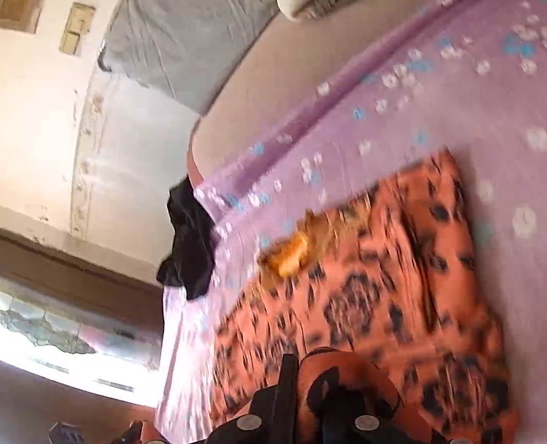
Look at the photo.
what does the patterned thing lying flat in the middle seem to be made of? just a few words some kind of soft fabric
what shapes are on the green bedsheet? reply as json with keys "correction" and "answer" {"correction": "the bedsheet is purple, not green", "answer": "small white and blue flowers"}
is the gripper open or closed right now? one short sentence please it looks closed, with some patterned cloth bunched up at it.
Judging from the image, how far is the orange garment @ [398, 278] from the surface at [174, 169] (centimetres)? 102.5 cm.
